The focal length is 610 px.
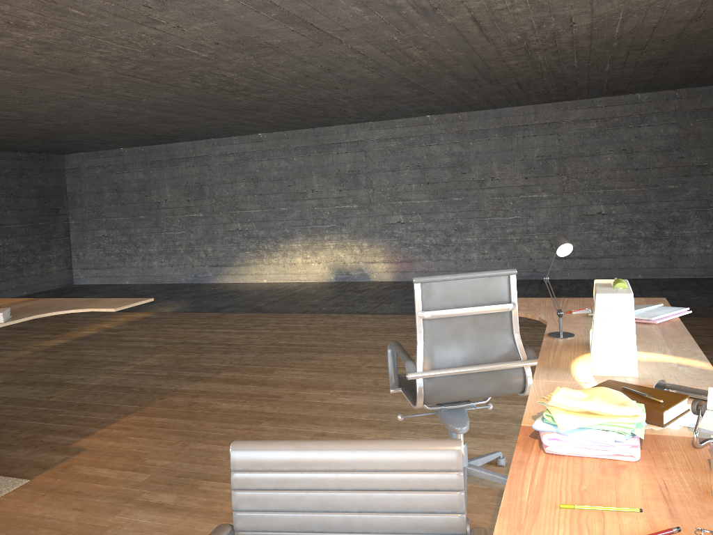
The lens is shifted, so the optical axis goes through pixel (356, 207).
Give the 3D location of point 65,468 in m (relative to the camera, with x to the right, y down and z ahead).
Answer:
(-1.55, 1.39, 3.28)

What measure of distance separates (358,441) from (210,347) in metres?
4.86

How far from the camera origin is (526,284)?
878 centimetres

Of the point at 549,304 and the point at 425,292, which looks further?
the point at 549,304

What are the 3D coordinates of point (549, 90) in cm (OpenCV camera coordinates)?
(244, -148, 780)

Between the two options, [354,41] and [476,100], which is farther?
[476,100]

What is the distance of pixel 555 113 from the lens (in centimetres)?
898

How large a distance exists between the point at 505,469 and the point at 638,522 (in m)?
1.96

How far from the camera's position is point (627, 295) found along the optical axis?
6.32 feet

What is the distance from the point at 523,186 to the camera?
9183 mm

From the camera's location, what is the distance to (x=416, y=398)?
103 inches

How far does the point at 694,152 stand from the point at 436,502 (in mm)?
8542

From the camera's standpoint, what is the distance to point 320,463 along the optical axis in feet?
4.11

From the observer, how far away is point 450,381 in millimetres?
2482

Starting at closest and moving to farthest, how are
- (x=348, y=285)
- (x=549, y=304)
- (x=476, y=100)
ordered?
(x=549, y=304) < (x=476, y=100) < (x=348, y=285)

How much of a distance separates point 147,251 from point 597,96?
8271mm

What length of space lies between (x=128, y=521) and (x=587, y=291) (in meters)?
6.59

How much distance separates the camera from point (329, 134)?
10.2 meters

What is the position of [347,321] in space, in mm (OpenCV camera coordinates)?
(-101, 1226, 6629)

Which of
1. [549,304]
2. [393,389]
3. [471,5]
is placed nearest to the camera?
[393,389]

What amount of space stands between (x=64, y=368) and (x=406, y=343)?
302cm

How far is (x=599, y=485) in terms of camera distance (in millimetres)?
1258

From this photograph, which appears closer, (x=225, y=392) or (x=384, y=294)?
(x=225, y=392)
